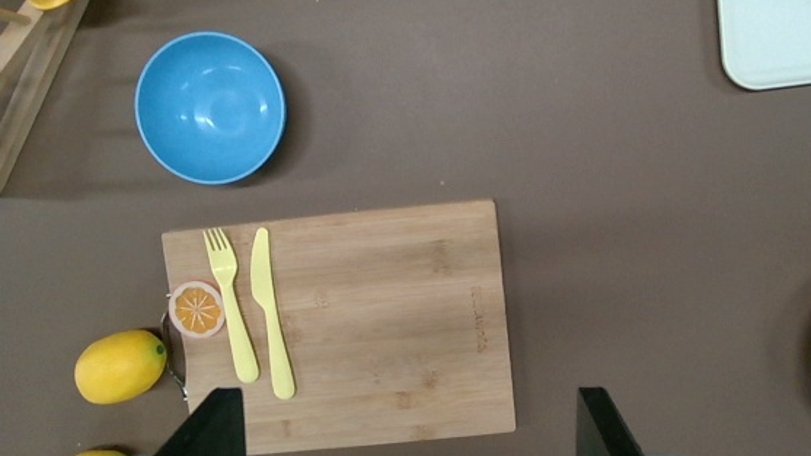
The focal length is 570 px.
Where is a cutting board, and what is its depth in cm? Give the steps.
Location: (389, 293)
Edge pixels: (184, 344), (505, 315)
Apparent span = √((505 − 184)² + (344 − 315)²) = 322 px
Real span ≈ 32.2 cm
Distance = focal length × real span / apparent span = 570 × 32.2 / 322 = 57.0 cm
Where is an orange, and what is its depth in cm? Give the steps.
Location: (195, 308)
Edge pixels: (196, 281), (196, 337)
Apparent span = 337 − 281 = 56 px
Real span ≈ 5.6 cm
Distance = focal length × real span / apparent span = 570 × 5.6 / 56 = 57.0 cm
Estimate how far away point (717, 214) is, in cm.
55.4
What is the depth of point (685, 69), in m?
0.542
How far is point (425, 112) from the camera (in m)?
0.551
